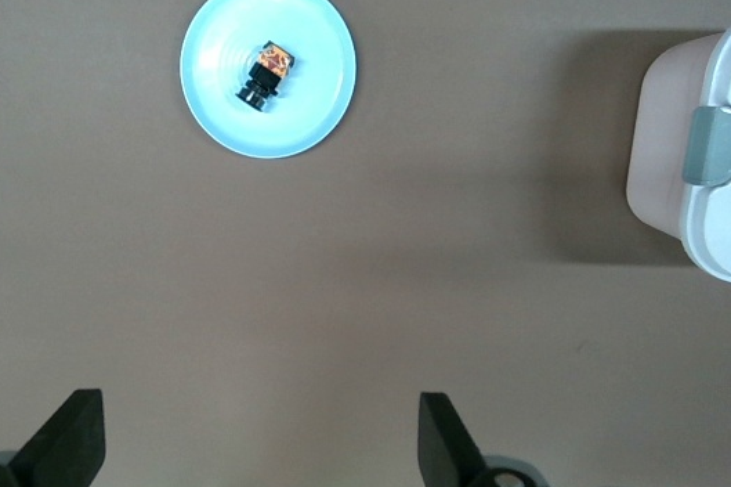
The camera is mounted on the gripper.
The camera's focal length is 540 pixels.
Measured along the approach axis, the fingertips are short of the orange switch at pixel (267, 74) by 40.9 centimeters.
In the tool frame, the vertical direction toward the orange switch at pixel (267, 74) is up.
